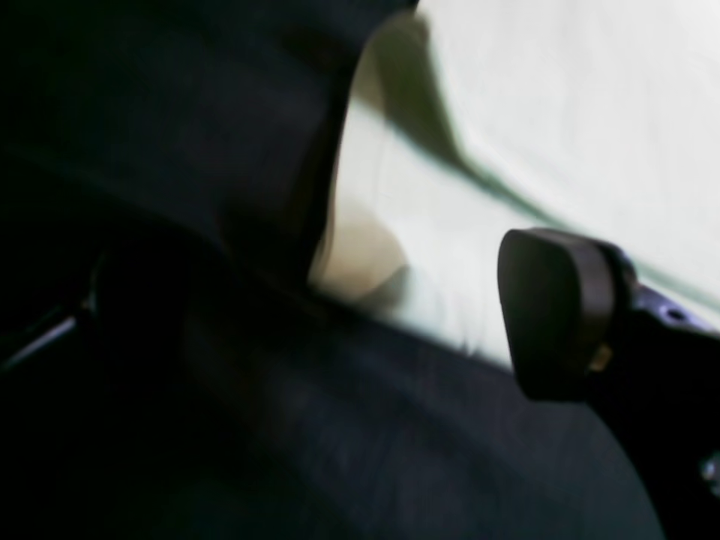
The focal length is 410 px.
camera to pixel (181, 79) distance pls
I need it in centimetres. 12.6 centimetres
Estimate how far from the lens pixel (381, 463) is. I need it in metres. 0.130 metres
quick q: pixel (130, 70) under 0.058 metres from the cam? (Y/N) N
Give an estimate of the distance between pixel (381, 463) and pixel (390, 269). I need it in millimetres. 64 millimetres
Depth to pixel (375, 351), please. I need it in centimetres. 13.6 centimetres
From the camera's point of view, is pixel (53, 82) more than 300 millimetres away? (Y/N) N
